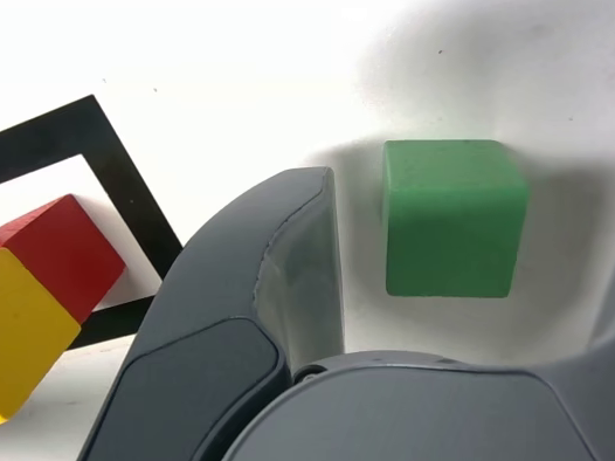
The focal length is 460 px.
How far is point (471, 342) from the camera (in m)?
0.209
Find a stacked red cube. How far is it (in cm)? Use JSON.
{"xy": [52, 255], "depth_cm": 16.7}
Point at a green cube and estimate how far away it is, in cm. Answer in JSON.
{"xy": [454, 218], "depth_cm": 13.1}
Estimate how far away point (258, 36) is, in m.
0.152
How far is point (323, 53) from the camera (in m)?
0.153
